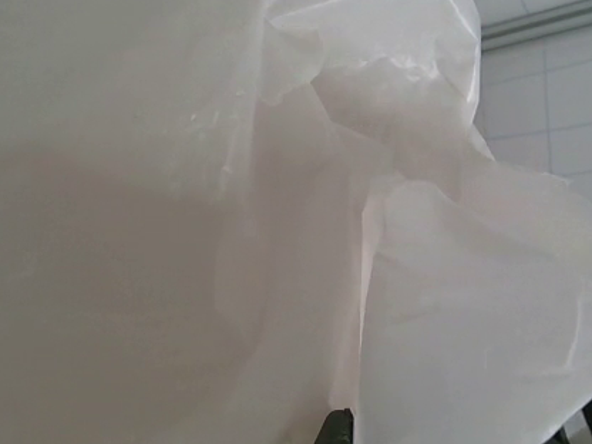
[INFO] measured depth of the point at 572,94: 78 centimeters
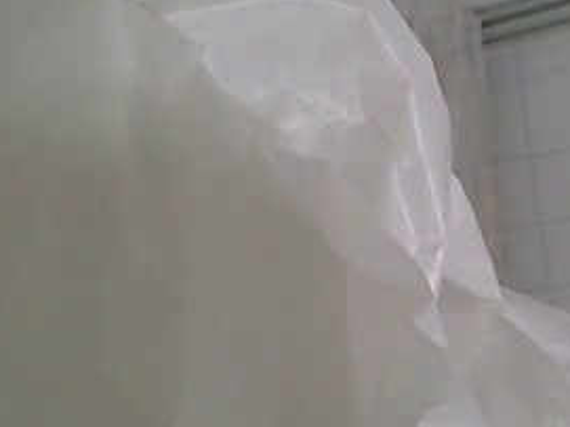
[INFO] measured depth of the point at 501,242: 82 centimeters
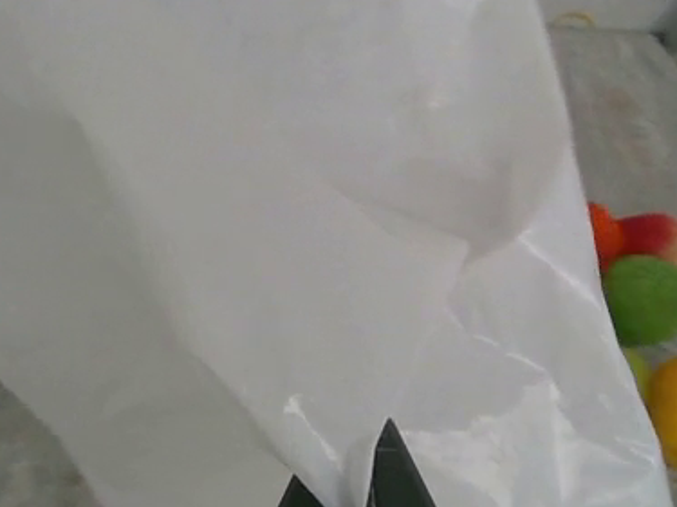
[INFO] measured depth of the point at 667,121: 78 centimeters
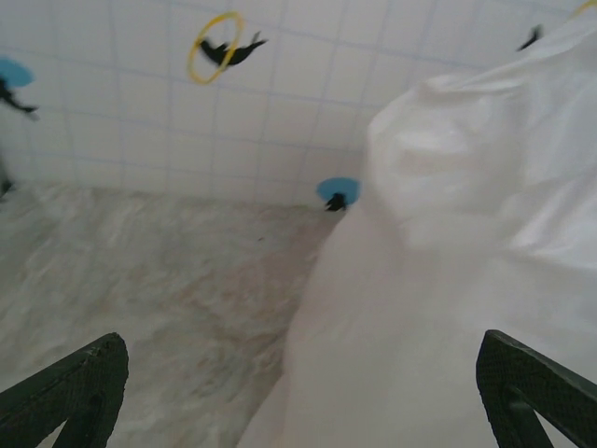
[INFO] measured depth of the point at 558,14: 52 centimeters
